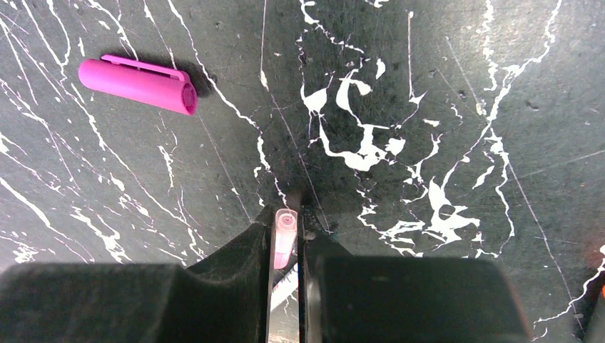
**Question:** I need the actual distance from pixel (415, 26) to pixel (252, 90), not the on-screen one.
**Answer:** Best guess: 6 centimetres.

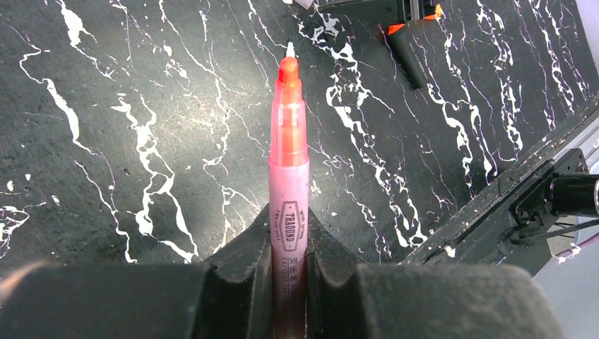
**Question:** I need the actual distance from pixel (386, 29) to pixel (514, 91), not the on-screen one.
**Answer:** Best guess: 24 centimetres.

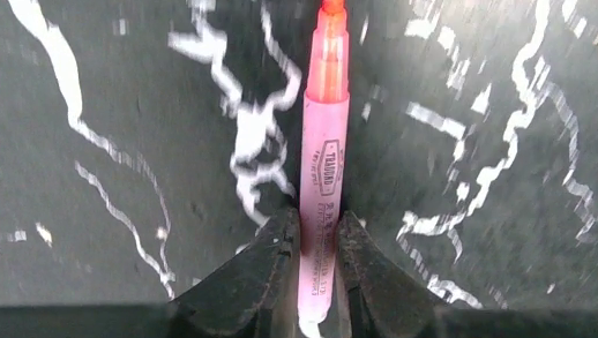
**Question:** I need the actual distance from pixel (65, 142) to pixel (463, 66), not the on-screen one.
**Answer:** Best guess: 11 centimetres.

